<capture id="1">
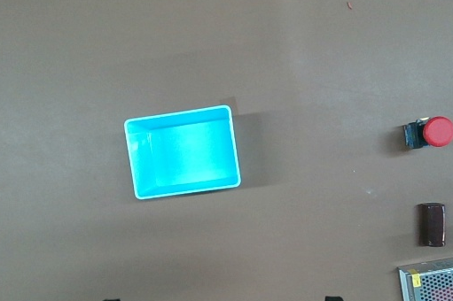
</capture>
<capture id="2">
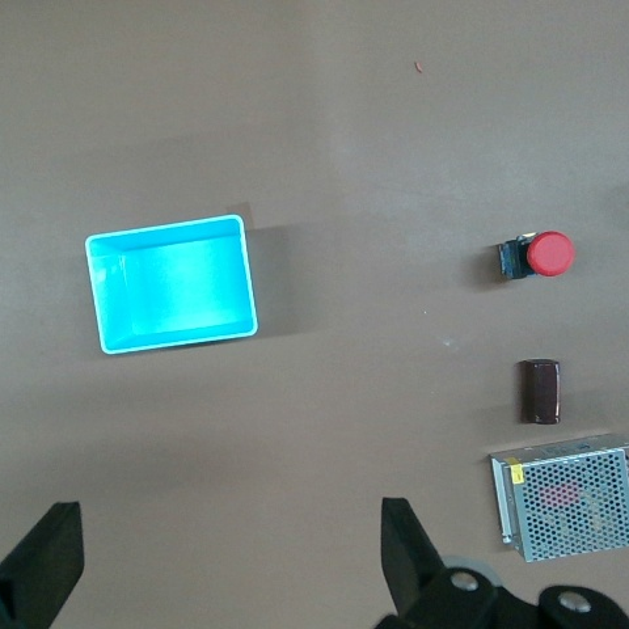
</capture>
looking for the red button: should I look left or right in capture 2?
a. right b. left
a. right
